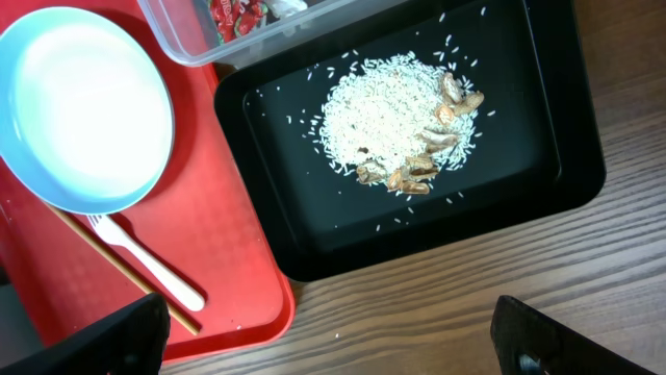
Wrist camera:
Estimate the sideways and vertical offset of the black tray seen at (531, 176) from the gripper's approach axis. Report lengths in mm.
It's 173 millimeters right and 41 millimeters down in the gripper's frame.
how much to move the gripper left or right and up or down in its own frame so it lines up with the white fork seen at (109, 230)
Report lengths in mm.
Shift 226 millimeters left and 111 millimeters down.
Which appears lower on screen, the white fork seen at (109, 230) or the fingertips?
The fingertips are lower in the frame.
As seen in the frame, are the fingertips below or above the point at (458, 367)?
The fingertips appear above the point at (458, 367) in the frame.
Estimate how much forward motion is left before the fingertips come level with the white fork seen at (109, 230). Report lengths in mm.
219 millimeters in the pointing direction.
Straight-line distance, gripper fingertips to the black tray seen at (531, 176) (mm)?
About 266 millimeters.
